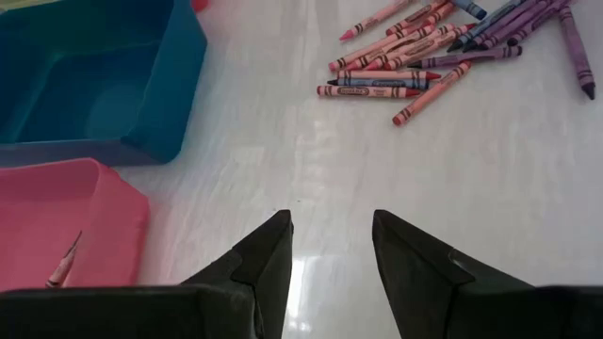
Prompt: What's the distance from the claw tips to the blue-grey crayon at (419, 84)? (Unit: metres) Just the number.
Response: 0.203

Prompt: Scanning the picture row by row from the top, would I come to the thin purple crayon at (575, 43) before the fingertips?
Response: yes

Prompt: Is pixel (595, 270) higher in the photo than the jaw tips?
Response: no

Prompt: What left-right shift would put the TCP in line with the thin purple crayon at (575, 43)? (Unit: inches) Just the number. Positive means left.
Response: -8.4

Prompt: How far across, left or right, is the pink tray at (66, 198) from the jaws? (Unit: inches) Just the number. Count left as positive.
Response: 9.9

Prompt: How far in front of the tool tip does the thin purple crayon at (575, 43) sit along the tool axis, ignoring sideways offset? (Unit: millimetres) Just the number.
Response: 176

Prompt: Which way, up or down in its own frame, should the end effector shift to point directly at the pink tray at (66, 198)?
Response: down

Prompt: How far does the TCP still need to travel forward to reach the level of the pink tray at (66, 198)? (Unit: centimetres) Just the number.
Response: 18.1

